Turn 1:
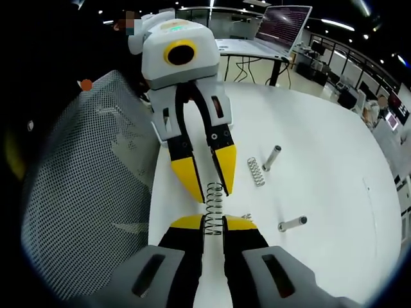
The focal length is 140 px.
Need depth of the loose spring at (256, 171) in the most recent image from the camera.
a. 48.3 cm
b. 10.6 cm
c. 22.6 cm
c.
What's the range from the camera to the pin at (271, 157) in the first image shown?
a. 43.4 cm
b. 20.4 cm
b.
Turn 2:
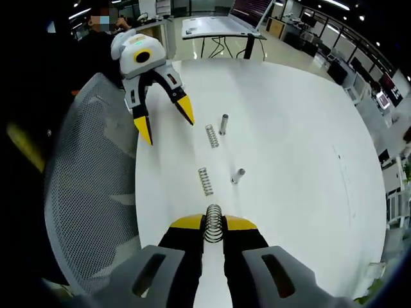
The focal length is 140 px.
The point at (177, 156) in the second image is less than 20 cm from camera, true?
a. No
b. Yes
a.
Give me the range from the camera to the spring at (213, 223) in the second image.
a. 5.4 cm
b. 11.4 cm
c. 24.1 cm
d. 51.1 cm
b.
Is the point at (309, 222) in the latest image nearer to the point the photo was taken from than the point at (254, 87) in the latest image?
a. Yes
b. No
a.
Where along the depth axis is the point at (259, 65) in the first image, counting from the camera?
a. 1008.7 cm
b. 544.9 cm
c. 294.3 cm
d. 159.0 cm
c.
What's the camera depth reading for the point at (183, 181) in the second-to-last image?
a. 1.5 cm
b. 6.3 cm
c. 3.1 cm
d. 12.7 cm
d.
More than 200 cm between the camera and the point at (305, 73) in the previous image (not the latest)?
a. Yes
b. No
a.
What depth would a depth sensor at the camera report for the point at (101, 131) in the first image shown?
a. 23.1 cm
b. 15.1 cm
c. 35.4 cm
b.
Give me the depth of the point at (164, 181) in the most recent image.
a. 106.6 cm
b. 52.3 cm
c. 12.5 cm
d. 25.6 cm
d.
